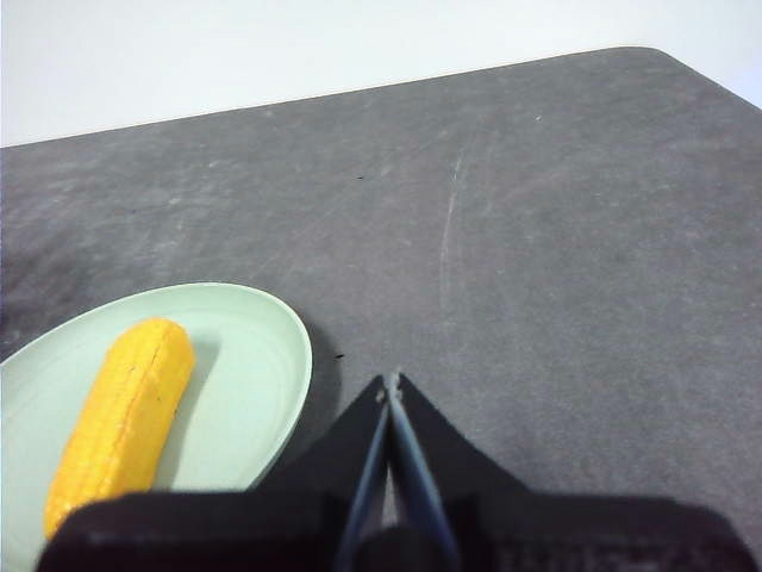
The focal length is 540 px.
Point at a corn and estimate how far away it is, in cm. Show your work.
Pixel: (114, 446)
Edges: (79, 417), (161, 449)
Size in the image = √((161 − 79)² + (449 − 417)²) = 88 px
Physical size ≈ 4.0 cm
Distance = focal length × physical size ÷ size in the image = 540 × 4.0 ÷ 88 = 24.5 cm
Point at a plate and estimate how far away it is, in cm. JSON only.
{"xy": [239, 410], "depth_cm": 28.8}
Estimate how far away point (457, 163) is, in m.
0.504
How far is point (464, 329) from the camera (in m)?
0.319
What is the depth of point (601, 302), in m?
0.320
